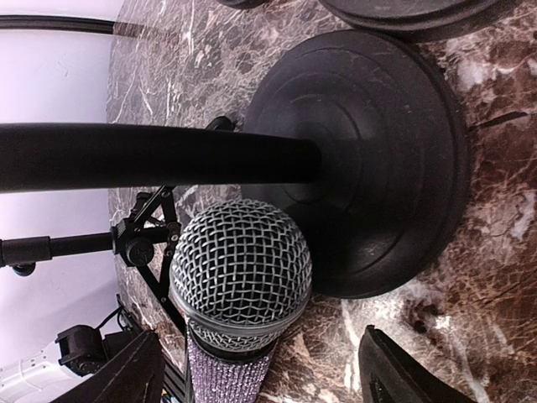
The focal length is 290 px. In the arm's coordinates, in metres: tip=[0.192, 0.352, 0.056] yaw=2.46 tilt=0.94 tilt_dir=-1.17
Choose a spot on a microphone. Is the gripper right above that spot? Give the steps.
Microphone: at (241, 272)
Spot straight below the gripper: (264, 346)
Gap right in the image ≈ 0.001 m
Gap up in the image ≈ 0.030 m
Image right, in the arm's axes = (cos(yaw), sin(yaw)) = (cos(2.46), sin(2.46)) = (-0.777, 0.630)
Image up, in the arm's axes = (-sin(yaw), cos(yaw)) = (-0.630, -0.777)
Move = gap right × image right + gap up × image up = 0.001 × (-0.777, 0.630) + 0.030 × (-0.630, -0.777) = (-0.020, -0.023) m
Target = tip + move = (0.192, 0.352) + (-0.020, -0.023) = (0.172, 0.329) m
Length of the move = √((-0.020)² + (-0.023)²) = 0.030 m
Lined up (within 0.02 m)? 0.030 ≥ 0.02, so no
